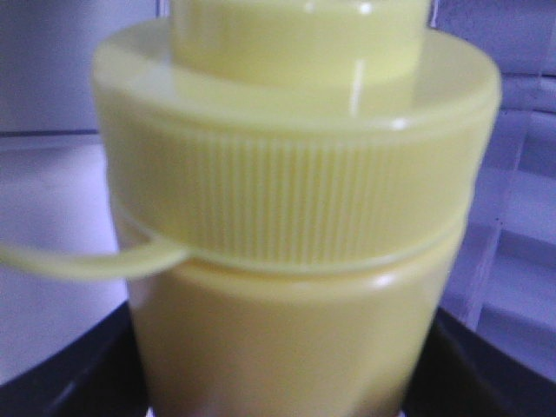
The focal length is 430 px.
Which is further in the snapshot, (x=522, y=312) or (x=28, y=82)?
(x=522, y=312)

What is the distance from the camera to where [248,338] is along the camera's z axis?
0.061 m

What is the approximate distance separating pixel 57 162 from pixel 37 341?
0.241 feet

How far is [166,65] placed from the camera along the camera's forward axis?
63mm

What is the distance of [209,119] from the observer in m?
0.050

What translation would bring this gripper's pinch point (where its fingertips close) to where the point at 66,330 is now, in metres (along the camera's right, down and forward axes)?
(-0.092, 0.024, 0.068)

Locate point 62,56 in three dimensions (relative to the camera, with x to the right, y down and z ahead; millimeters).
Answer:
(-74, -50, 150)

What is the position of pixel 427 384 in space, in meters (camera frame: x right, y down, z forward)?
(0.024, 0.030, 0.069)

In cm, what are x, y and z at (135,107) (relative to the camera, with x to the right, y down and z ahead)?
(-1.8, -1.1, 5.4)

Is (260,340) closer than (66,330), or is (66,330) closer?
(260,340)

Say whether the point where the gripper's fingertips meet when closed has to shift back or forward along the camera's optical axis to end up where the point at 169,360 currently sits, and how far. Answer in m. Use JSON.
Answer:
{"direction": "back", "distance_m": 0.046}

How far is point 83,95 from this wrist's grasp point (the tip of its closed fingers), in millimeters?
110

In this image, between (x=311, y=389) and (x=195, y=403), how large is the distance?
18 millimetres

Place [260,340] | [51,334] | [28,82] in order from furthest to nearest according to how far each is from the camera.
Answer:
[51,334]
[28,82]
[260,340]

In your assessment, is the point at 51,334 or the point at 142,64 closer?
the point at 142,64

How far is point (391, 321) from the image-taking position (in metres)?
0.068

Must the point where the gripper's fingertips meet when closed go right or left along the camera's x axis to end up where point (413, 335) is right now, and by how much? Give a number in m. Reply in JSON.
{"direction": "right", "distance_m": 0.021}

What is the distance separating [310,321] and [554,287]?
93.2cm

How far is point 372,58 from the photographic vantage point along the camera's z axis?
60 millimetres

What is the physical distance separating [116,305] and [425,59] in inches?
7.00

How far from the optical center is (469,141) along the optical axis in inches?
2.82

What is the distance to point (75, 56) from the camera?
0.154 m

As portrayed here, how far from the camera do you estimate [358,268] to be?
0.061 metres

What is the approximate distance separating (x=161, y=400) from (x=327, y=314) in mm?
29

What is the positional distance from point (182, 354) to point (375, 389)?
0.032 m

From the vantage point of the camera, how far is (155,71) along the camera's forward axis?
6.1cm

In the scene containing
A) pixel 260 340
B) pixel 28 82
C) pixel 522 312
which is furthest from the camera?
pixel 522 312
